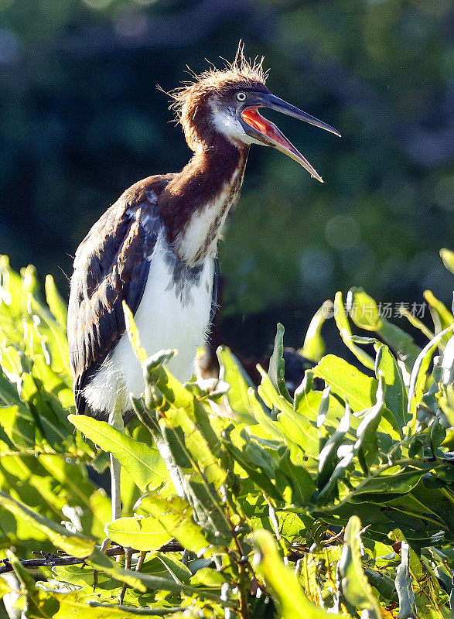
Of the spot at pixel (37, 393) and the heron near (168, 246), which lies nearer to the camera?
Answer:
The spot at pixel (37, 393) is closest.
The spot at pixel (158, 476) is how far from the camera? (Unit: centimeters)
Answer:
It's about 50.6 cm away.
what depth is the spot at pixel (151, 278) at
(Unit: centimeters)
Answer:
Estimated at 86.5 cm.
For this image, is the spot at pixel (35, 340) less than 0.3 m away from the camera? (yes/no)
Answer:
No.
